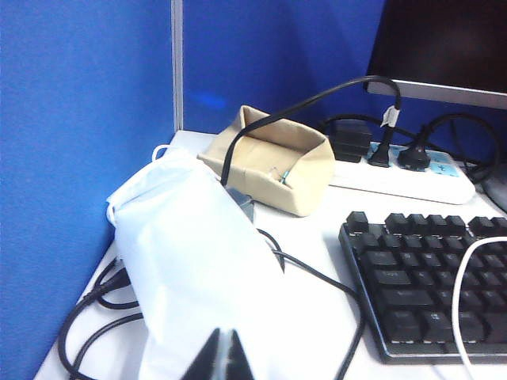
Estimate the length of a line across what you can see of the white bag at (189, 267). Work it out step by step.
Actual span ≈ 9.6 cm
Opposite edges: (131, 279), (271, 252)
Apparent span = sqrt((271 - 131)^2 + (279 - 252)^2) = 143 px
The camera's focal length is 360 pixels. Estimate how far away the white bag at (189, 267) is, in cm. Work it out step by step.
Depth = focal length * actual span / apparent span = 360 * 9.6 / 143 = 24.2 cm
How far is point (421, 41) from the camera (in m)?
0.355
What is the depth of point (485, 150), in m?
0.566
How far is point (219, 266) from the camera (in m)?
0.244
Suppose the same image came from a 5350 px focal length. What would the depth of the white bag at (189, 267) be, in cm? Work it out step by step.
Depth = focal length * actual span / apparent span = 5350 * 9.6 / 143 = 359.2 cm
